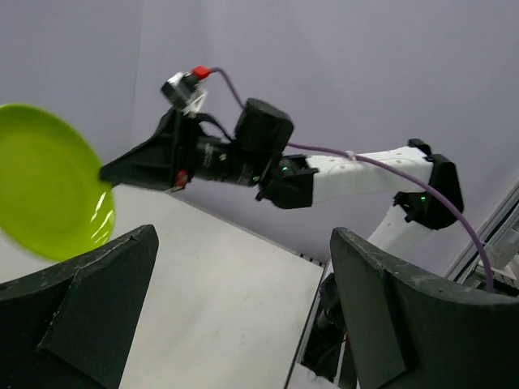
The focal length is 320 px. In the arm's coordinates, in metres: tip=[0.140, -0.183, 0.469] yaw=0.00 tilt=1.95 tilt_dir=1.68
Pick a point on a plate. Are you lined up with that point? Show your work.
Plate: at (45, 190)
Going straight down, the gripper lands: below the picture
Error right in the picture ≈ -0.179 m
Error up in the picture ≈ 0.148 m
Picture right, in the arm's axes = (cos(yaw), sin(yaw)) = (cos(0.00), sin(0.00)) = (1.000, 0.000)
Picture up, in the arm's axes = (-sin(yaw), cos(yaw)) = (0.000, 1.000)
Move = error right · picture right + error up · picture up = -0.179 · (1.000, 0.000) + 0.148 · (0.000, 1.000) = (-0.179, 0.148) m
Target = tip + move = (0.140, -0.183) + (-0.179, 0.148) = (-0.039, -0.035) m
Length of the move = √((-0.179)² + 0.148²) = 0.232 m
Lined up (within 0.02 m)? 0.232 ≥ 0.02, so no
